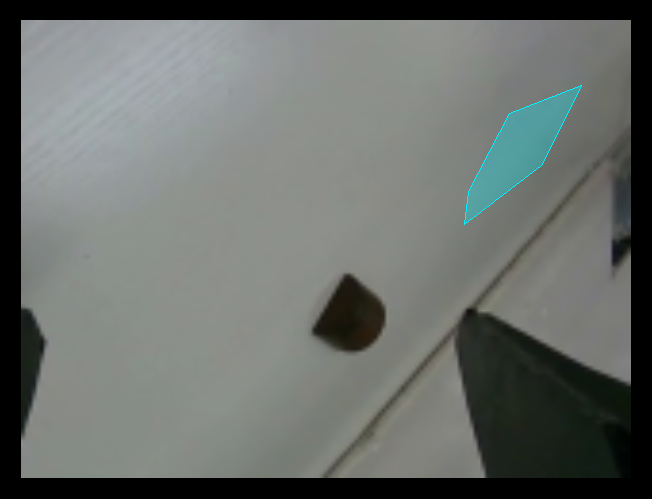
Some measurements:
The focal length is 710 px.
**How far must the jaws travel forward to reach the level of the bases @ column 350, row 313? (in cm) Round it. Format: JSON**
{"result_cm": 12}

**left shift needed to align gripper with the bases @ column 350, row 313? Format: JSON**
{"result": false}

